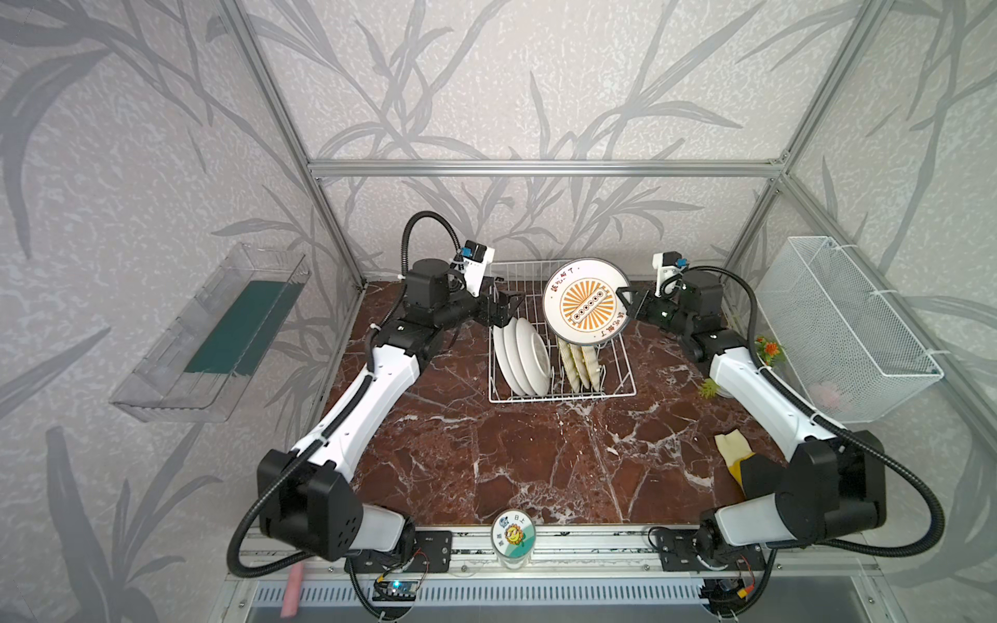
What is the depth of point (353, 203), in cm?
106.0
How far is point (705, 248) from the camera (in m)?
1.203
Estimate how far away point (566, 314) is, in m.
0.858
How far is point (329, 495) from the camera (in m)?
0.397
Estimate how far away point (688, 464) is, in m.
0.868
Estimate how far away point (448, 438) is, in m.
0.905
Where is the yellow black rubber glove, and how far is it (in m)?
(742, 461), 0.850 m
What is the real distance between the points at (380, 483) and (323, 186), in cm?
75.9
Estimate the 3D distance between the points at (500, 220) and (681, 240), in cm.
56.0
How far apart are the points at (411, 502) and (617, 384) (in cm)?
53.6
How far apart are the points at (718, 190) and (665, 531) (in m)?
0.858
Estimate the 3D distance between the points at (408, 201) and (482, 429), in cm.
64.4
